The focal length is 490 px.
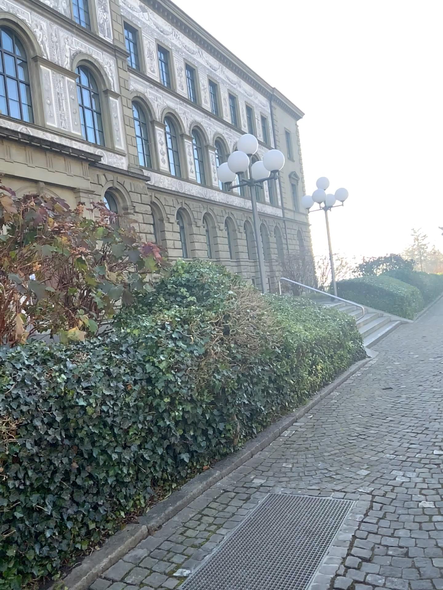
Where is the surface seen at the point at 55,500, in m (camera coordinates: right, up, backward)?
(-0.96, -1.23, -2.84)

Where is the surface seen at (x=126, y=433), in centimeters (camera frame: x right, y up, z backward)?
(-65, -101, -342)

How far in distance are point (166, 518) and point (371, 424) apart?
8.11 ft

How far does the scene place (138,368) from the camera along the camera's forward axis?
12.4 ft

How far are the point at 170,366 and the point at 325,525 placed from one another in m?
1.73

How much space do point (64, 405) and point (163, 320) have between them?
4.41 feet

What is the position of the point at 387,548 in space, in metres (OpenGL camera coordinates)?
(0.95, -1.48, -2.78)

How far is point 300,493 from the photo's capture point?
3.63m

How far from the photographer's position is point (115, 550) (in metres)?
2.98

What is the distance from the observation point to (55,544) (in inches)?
109

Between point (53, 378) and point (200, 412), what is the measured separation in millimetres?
1698

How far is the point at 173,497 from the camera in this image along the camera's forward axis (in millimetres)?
3641

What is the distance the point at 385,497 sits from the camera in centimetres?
340

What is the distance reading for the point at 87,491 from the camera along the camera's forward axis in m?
3.09

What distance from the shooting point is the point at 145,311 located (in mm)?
4578

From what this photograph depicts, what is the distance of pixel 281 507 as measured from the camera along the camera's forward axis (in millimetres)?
3418
